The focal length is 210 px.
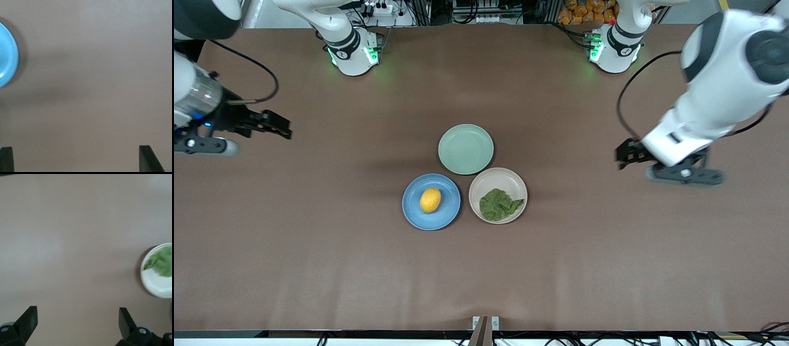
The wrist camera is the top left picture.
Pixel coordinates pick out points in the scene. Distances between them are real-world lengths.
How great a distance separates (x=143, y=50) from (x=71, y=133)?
0.30 metres

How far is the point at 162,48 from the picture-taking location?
0.54 meters

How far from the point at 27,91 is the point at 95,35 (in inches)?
9.37

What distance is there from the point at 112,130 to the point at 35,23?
0.35 m

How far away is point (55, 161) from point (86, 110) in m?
0.18

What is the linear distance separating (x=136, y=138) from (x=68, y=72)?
267mm

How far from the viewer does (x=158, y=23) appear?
522 millimetres

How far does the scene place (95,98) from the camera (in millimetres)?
583

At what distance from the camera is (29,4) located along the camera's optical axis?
52.4cm

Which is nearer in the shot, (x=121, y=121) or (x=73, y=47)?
(x=73, y=47)

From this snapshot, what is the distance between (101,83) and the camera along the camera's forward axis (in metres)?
0.57

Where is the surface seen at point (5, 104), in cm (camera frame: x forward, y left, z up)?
(59.9, 22.1, -5.0)

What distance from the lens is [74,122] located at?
0.60 metres

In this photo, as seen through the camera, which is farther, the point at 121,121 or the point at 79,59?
the point at 121,121

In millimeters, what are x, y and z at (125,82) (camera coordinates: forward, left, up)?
(568, -106, 9)

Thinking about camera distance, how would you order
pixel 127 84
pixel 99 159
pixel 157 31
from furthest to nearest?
pixel 99 159 > pixel 127 84 > pixel 157 31

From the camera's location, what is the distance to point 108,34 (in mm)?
536

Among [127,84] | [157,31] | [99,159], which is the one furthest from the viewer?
[99,159]

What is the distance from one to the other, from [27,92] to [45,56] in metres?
0.11

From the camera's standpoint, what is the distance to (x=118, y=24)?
1.730ft

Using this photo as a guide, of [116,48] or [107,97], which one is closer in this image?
[116,48]

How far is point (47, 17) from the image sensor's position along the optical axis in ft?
1.74

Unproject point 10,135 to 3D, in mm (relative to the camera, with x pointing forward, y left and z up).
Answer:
(624, 216, -139)
